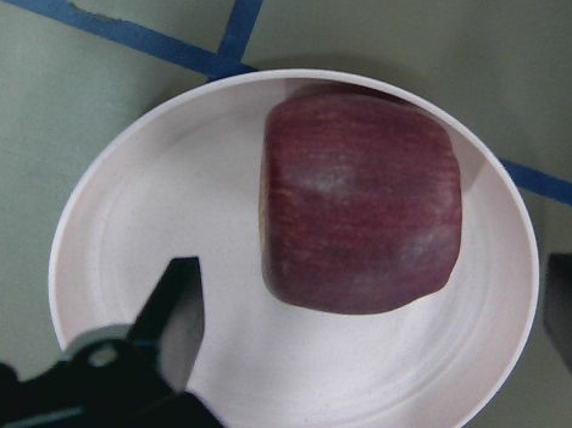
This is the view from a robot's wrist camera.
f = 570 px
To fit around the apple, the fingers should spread 6.2 cm.
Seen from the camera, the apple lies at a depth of 16.9 cm.
